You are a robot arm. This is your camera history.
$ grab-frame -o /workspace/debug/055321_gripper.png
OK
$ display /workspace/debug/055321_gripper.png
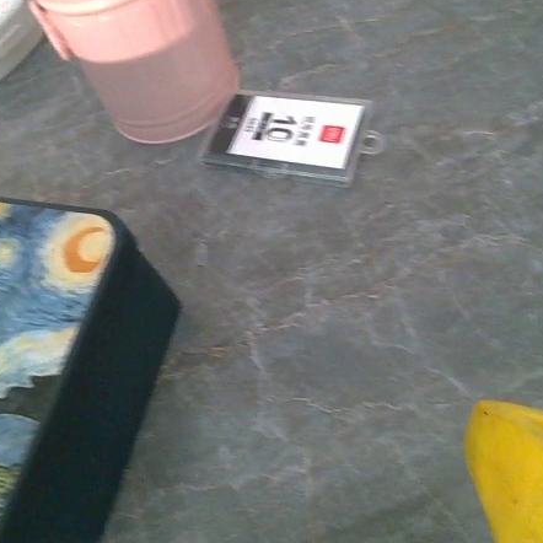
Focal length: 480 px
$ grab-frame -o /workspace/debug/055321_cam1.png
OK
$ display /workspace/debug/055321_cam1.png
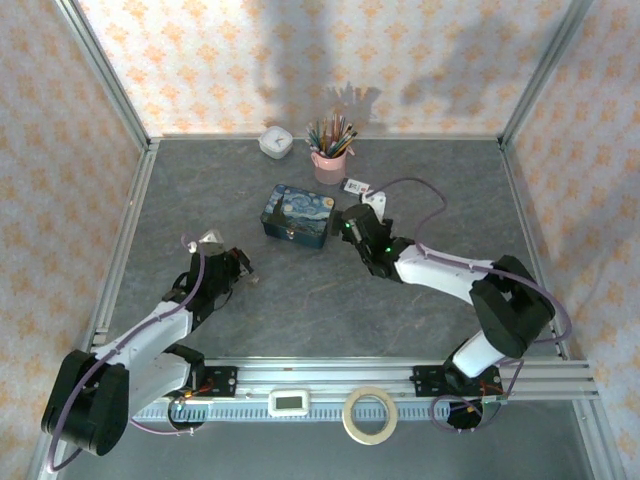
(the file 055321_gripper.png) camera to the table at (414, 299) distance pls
It's 21.7 centimeters away.
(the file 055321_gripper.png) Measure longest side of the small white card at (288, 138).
It's about 8.7 centimeters long.
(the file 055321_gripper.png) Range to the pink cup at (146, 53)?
Approximately 25.0 centimeters.
